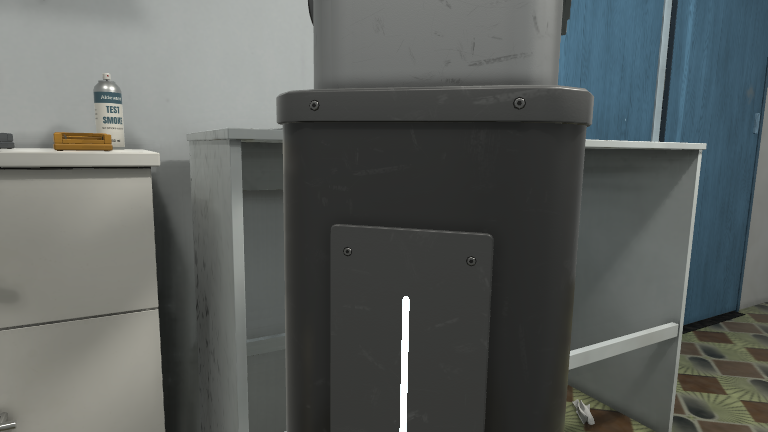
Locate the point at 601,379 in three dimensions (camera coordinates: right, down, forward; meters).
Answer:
(0.778, 0.585, 1.695)

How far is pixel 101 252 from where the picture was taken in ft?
2.420

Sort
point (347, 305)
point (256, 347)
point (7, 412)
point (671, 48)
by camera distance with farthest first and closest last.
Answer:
1. point (671, 48)
2. point (256, 347)
3. point (7, 412)
4. point (347, 305)

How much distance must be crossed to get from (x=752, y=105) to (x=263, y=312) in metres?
2.684

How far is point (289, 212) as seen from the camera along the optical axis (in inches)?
9.95

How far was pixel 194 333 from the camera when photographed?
1.282 metres

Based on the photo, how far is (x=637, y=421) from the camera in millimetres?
1583

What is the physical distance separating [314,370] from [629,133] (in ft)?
7.169

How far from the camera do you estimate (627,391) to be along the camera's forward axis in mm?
1609

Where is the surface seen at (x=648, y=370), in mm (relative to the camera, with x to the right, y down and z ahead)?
(859, 502, 1539)

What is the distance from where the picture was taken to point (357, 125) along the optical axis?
228 mm

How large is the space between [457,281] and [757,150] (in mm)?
3095

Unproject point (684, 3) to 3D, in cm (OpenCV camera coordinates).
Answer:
(132.6, -93.8, 209.3)

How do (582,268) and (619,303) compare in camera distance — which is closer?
(619,303)

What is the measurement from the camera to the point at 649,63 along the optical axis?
2083 millimetres

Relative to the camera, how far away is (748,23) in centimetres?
236.6

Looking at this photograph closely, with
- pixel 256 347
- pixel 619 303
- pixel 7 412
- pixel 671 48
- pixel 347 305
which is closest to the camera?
pixel 347 305

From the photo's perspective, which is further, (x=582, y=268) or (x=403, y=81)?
(x=582, y=268)

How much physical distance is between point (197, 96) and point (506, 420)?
118.8cm

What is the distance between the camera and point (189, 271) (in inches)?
49.41

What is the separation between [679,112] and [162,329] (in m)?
2.290

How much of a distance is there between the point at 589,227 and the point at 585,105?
162.9 cm
